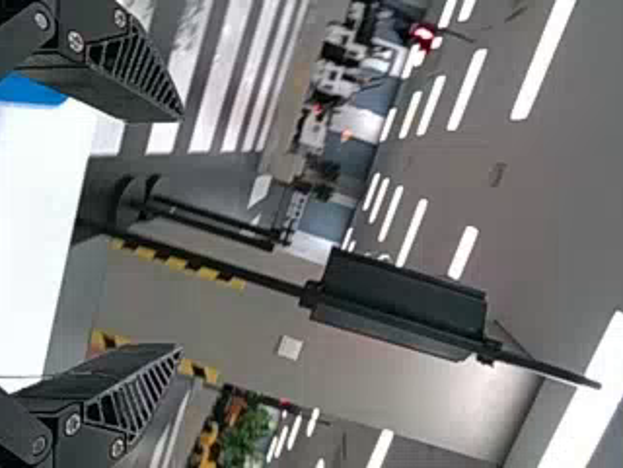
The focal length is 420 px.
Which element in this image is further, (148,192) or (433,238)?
(433,238)

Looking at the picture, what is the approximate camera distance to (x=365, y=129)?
10.172 m

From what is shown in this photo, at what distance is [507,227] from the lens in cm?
355.4

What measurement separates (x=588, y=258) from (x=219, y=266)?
7.019ft

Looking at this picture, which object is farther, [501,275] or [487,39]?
[487,39]

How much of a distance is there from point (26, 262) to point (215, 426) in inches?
323.18

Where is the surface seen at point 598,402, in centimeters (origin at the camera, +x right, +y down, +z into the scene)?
(142.1, 83.6, 200.0)

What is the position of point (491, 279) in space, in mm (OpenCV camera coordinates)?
(1540, 392, 3523)

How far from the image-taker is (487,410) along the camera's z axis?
2.435m

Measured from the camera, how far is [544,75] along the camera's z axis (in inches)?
146.67

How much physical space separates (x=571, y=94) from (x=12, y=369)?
12.364 ft

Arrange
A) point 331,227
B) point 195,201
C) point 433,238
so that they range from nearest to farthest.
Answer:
1. point 195,201
2. point 433,238
3. point 331,227

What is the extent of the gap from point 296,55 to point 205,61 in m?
3.659

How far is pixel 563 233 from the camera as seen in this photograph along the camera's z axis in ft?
8.952

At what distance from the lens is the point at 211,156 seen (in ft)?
12.153

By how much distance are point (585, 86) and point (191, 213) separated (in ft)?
9.733

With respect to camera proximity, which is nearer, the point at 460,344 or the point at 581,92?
the point at 460,344

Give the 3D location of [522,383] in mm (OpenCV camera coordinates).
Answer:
(1244, 879, 2410)

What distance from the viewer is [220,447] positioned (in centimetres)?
782.5

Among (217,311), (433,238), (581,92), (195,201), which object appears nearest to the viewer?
(217,311)

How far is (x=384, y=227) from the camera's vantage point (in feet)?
27.181

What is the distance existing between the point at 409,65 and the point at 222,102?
7.286 meters

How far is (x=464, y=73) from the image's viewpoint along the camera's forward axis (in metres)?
6.358
